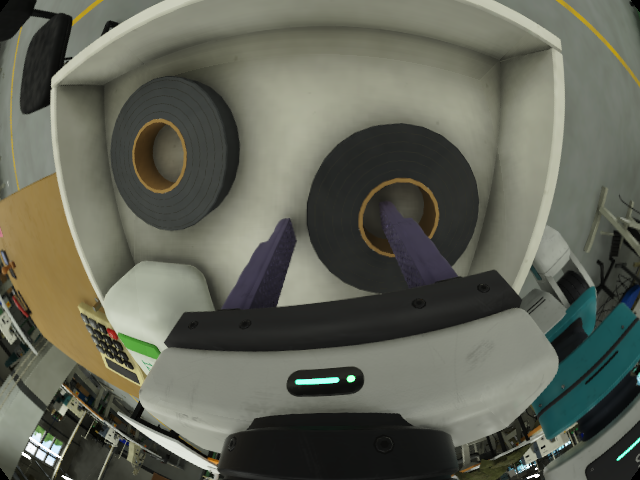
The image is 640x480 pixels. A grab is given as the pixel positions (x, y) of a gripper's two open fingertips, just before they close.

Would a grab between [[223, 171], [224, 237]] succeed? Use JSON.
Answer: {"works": false, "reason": "finger_hits_object"}

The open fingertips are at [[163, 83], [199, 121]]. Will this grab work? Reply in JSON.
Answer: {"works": false, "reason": "too_narrow"}

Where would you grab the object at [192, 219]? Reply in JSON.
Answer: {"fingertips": [[165, 72], [169, 135]]}

